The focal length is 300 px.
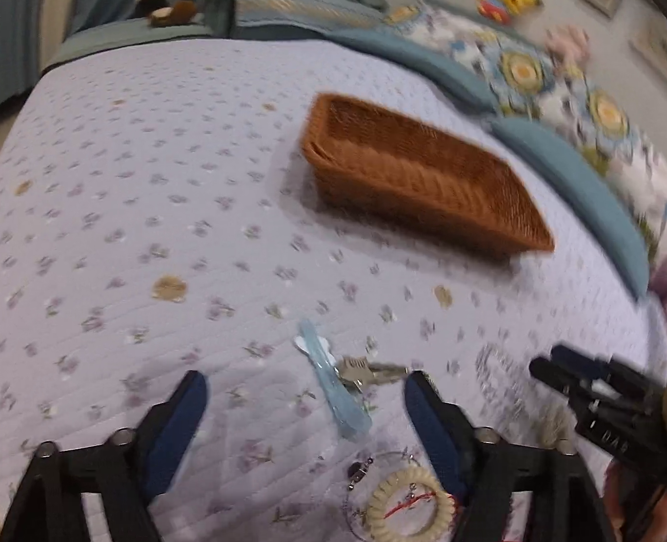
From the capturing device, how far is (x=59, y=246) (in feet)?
0.502

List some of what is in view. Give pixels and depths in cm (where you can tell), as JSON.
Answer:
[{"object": "empty brown wicker basket", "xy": [416, 174], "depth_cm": 36.2}, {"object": "cream coil bracelet", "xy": [407, 501]}, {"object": "light blue hair clip", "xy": [333, 388], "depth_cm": 16.6}, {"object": "silver keychain", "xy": [368, 372], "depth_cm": 17.4}]

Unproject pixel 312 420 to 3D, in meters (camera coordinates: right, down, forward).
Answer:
(-0.010, 0.081, 0.150)

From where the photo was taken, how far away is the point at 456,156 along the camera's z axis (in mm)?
374

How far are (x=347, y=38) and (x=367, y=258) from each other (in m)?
1.004

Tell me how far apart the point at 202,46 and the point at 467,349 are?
2.855ft

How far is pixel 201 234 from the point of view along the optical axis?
20.4 cm

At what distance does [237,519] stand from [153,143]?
13.14 inches

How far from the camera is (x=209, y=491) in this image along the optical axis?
10.7 cm

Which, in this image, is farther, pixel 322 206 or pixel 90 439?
pixel 322 206

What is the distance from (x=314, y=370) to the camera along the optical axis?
0.558ft

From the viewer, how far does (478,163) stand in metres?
0.378

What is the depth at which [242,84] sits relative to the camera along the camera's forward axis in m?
0.428

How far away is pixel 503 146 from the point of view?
0.650 meters

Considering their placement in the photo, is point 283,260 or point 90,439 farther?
point 283,260

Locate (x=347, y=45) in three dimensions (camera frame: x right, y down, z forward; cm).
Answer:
(6.9, -80.2, 85.0)

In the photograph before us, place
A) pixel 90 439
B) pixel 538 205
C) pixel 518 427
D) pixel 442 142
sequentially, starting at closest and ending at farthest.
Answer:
pixel 90 439, pixel 518 427, pixel 442 142, pixel 538 205

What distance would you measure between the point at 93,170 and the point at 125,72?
1.248 ft
